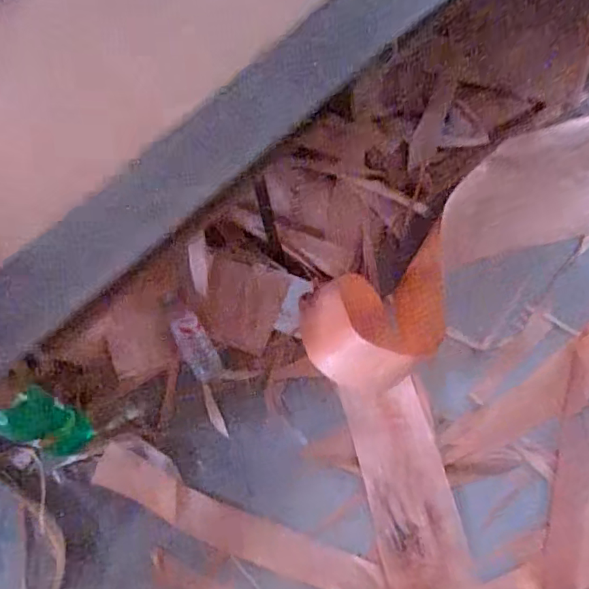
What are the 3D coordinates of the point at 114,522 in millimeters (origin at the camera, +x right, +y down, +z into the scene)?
(-372, 471, 1076)

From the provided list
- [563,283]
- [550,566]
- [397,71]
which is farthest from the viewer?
[563,283]

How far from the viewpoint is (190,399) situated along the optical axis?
1171 millimetres

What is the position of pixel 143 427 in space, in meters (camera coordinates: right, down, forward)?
(-0.332, 0.293, 1.151)

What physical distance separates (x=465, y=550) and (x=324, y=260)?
0.689m

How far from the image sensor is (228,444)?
1.149 meters

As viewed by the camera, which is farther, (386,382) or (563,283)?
(563,283)

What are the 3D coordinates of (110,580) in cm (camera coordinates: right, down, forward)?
(-36.2, 56.2, 102.5)

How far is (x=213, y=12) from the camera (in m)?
0.815

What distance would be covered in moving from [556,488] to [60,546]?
1.018m

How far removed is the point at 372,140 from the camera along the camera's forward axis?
1234 mm

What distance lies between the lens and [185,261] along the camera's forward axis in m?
1.176

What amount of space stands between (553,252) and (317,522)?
848mm

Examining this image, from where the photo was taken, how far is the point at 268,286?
1.211 meters

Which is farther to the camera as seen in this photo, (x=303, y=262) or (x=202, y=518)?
(x=303, y=262)

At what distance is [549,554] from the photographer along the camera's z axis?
1.010 m

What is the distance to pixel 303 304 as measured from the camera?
1.179 m

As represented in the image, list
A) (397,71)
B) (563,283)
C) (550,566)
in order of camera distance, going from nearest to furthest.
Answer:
(550,566), (397,71), (563,283)

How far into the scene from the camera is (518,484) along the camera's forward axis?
3.430ft

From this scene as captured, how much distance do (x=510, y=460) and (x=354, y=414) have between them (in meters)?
0.327

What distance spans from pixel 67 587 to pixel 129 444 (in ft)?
0.933

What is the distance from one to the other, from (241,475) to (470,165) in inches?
36.54

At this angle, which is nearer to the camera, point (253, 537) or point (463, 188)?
point (253, 537)
